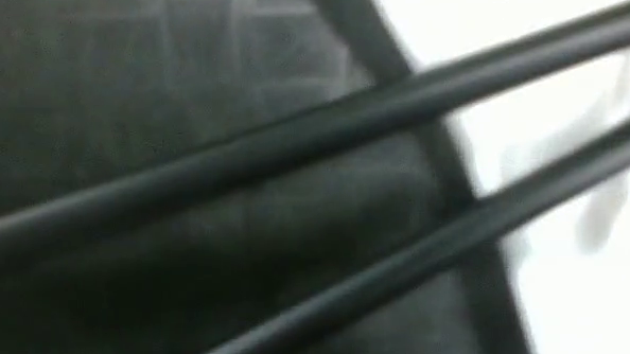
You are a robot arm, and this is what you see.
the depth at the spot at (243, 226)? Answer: The estimated depth of the spot at (243, 226) from the camera is 126 mm.
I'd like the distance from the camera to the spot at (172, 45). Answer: In this image, the depth of the spot at (172, 45) is roughly 127 mm.
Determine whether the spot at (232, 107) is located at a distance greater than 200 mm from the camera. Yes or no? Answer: No.
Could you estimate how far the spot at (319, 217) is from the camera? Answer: The range from the camera to the spot at (319, 217) is 127 mm.
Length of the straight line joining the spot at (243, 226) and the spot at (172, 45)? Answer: In the real scene, the spot at (243, 226) and the spot at (172, 45) are separated by 25 mm, point to point.
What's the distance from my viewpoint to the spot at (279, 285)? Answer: From the lens, the spot at (279, 285) is about 127 mm away.
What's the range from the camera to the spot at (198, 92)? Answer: From the lens, the spot at (198, 92) is about 128 mm away.
